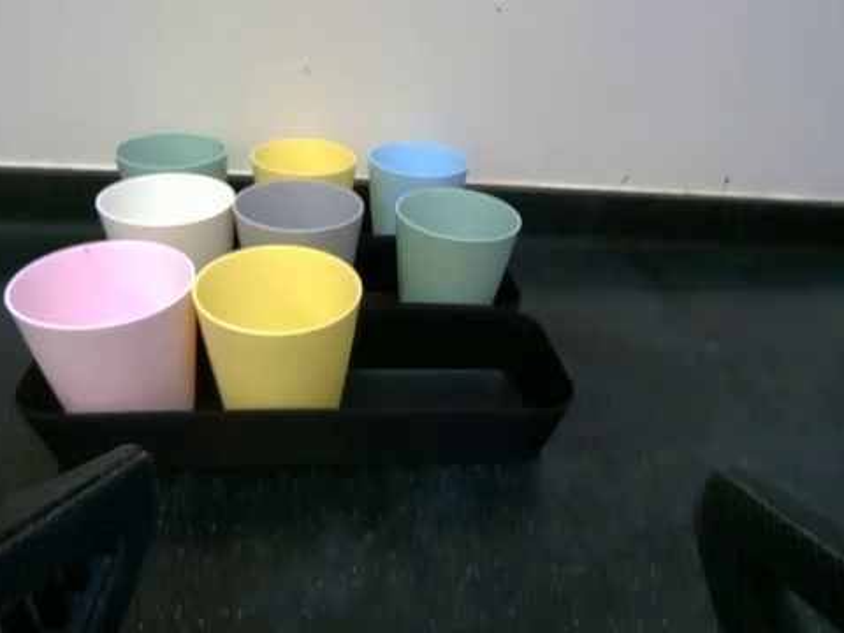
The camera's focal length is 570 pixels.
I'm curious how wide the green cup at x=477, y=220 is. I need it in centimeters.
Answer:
6.6 cm.
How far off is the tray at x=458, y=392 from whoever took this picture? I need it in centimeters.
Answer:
33.5 cm.
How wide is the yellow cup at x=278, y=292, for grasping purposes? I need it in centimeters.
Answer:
6.4 cm.
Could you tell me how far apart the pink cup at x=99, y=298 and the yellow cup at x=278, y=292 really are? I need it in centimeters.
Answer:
8.3 cm.
